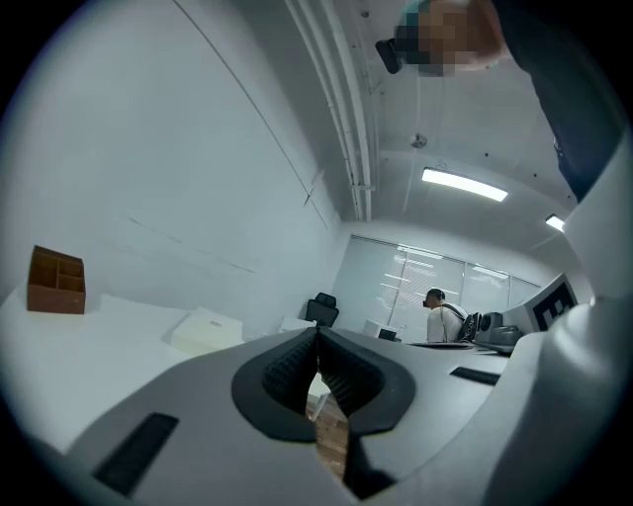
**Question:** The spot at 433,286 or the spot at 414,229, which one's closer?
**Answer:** The spot at 433,286.

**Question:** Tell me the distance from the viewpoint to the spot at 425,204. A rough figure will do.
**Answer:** 252 cm.

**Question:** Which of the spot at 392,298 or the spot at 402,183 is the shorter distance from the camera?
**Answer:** The spot at 392,298.

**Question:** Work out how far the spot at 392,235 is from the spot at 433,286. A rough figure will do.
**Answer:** 120 cm.

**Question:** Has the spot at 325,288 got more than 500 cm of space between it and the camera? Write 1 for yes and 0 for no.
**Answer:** 0

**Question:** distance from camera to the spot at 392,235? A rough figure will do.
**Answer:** 269 cm.

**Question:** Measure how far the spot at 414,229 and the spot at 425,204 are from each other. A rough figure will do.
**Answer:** 60 cm.

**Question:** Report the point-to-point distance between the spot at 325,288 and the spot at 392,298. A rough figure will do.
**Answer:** 119 cm.

